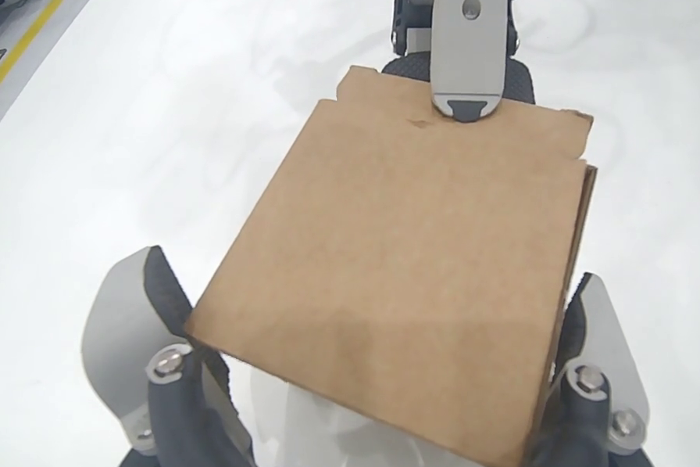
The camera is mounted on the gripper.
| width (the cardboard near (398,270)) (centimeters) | 8.4 |
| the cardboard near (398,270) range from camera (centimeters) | 9.4 |
